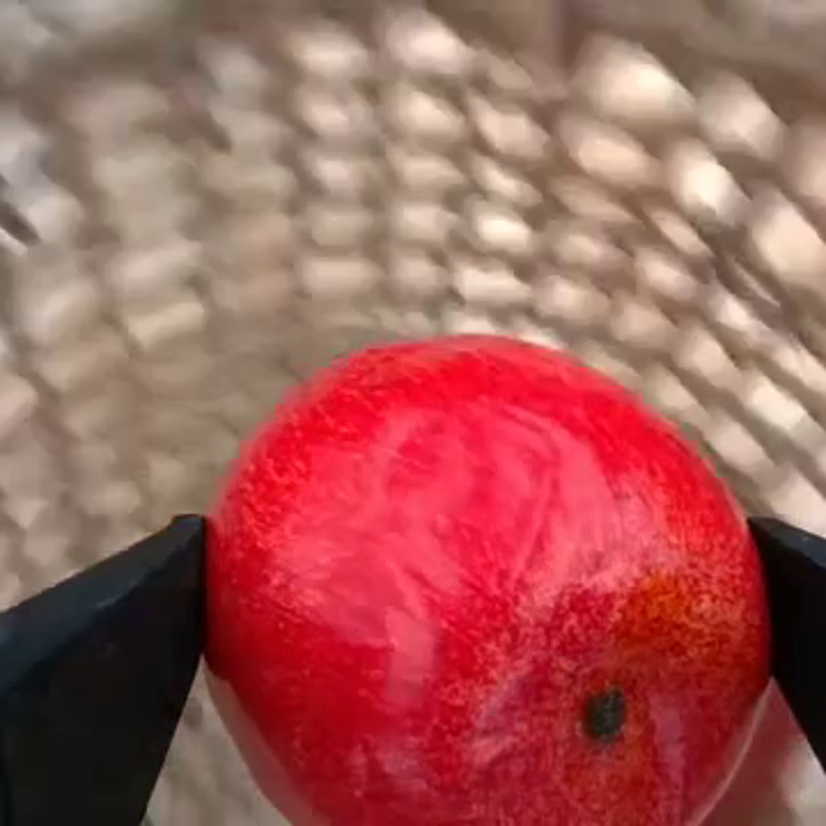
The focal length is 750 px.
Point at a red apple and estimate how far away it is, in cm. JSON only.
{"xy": [492, 609], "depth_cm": 7.8}
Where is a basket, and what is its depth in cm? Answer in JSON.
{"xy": [67, 214], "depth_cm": 17.7}
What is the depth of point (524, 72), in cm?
14.9
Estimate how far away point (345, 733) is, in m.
0.080
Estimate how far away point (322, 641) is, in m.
0.081
